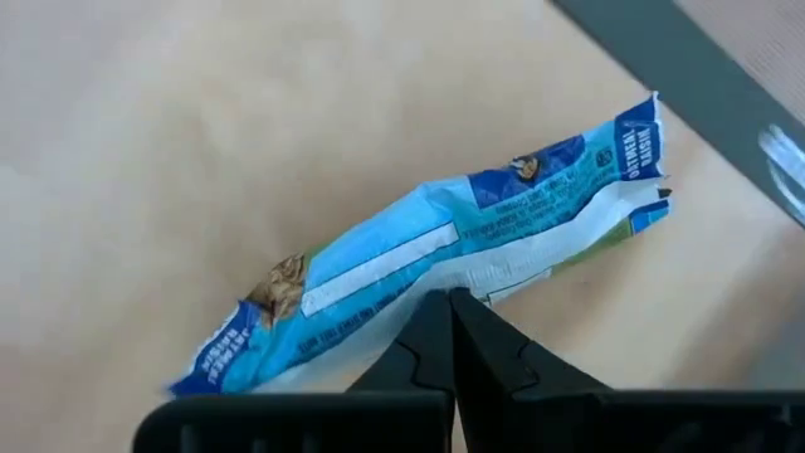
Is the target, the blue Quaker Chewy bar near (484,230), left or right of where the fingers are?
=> right
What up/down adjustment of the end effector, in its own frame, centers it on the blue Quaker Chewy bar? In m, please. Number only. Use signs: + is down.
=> -0.020
